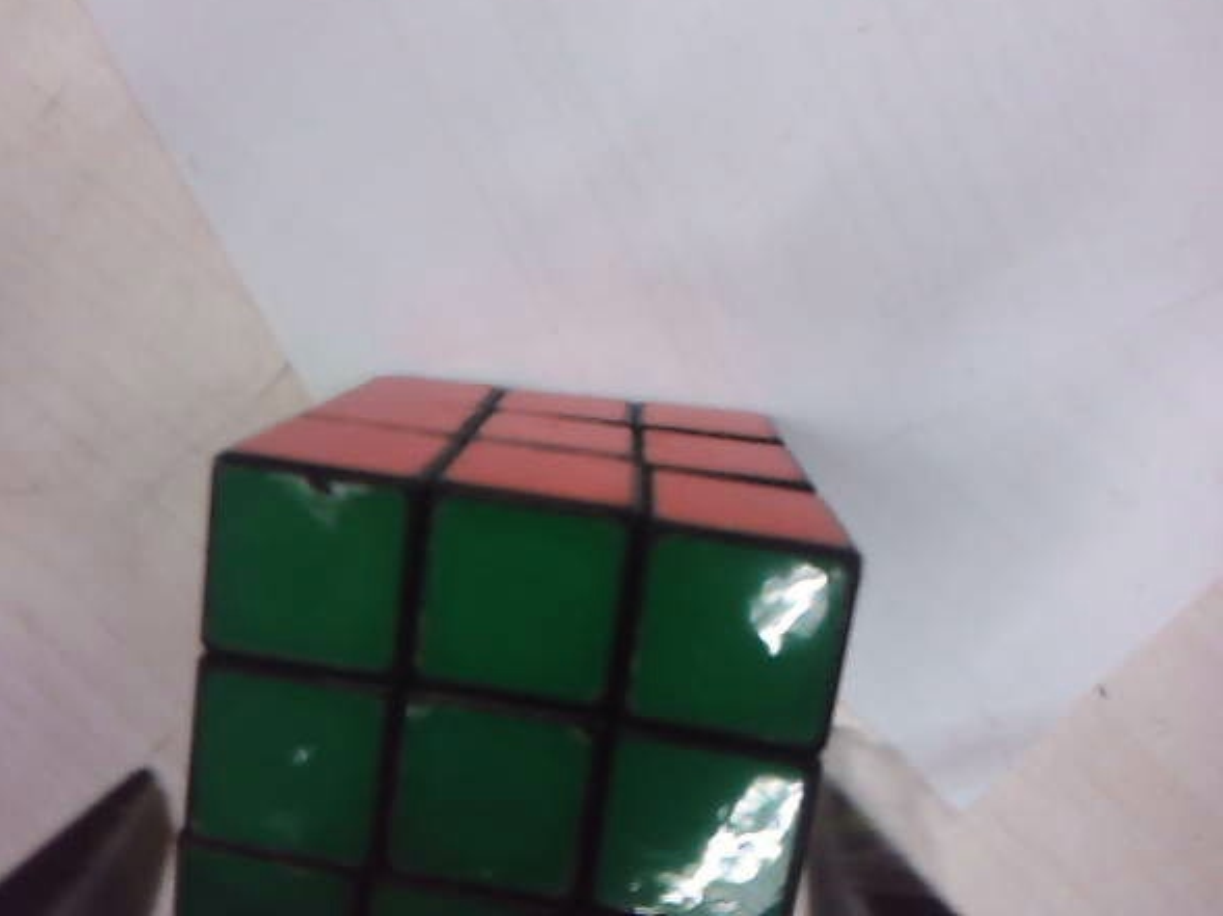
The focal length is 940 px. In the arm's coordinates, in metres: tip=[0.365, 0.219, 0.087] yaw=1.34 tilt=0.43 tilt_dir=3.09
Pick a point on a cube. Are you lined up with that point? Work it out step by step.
Cube: at (524, 630)
Spot straight below the gripper: (482, 781)
Gap right in the picture ≈ 0.005 m
Gap up in the picture ≈ 0.019 m
Picture right, in the arm's axes = (cos(yaw), sin(yaw)) = (cos(1.34), sin(1.34)) = (0.229, 0.973)
Picture up, in the arm's axes = (-sin(yaw), cos(yaw)) = (-0.973, 0.229)
Move = gap right × picture right + gap up × picture up = 0.005 × (0.229, 0.973) + 0.019 × (-0.973, 0.229) = (-0.017, 0.009) m
New position = tip + move = (0.365, 0.219) + (-0.017, 0.009) = (0.348, 0.228) m
Length of the move = √((-0.017)² + 0.009²) = 0.019 m
Lined up (within 0.02 m)? 0.019 < 0.02, so yes
